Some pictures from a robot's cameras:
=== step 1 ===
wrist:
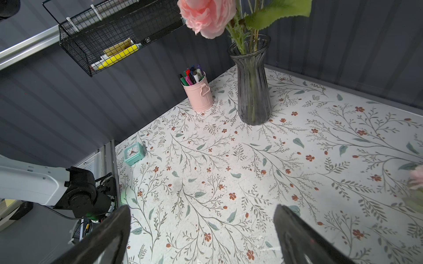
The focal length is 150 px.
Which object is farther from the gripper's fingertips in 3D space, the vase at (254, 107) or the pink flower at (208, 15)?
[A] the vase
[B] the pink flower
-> A
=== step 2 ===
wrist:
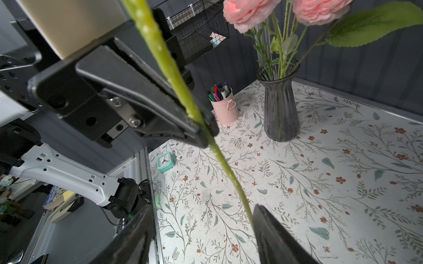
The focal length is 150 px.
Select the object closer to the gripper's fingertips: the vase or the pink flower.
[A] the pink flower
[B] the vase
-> A
